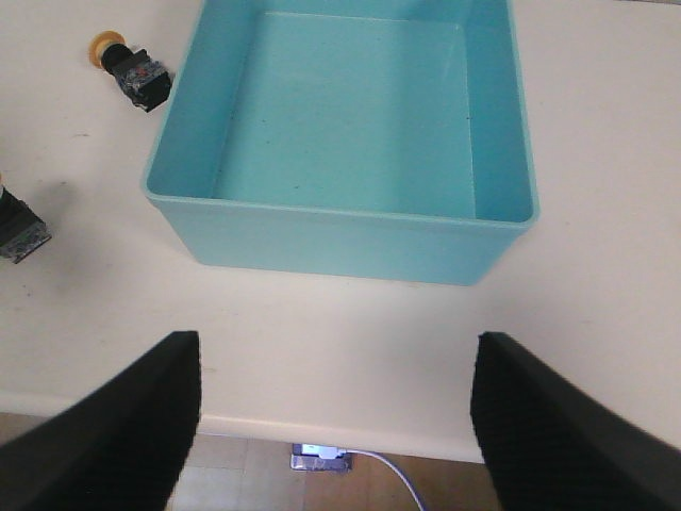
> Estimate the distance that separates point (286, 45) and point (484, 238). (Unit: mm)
Approximately 305 mm.
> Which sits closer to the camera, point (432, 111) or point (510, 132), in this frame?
It's point (510, 132).
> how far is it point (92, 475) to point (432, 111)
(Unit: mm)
Straight line: 454 mm.
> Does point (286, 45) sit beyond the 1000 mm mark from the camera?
no
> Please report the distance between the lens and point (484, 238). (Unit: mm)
The depth is 326 mm.
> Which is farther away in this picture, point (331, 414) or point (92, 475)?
I think point (331, 414).
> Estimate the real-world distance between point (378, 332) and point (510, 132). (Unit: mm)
Somewhere around 170 mm.
